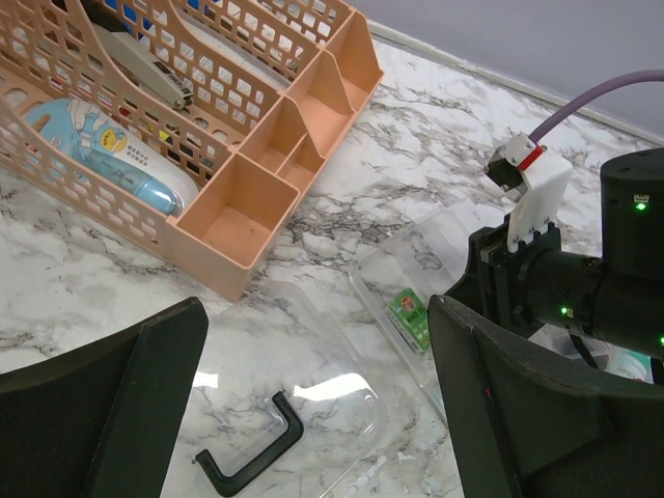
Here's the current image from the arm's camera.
Input: State the lateral offset of the green packet with respect to the gripper tips. Tell me briefly.
Output: Roughly 78 mm to the right for the green packet.
Input: State the lateral offset of the black handle at (226, 482) with respect to the gripper tips. Reply in plain English.
Output: Roughly 73 mm to the left for the black handle at (226, 482).
Input: How far must you still advance to be level with the green packet? Answer in a sentence.
Output: It's 128 mm.
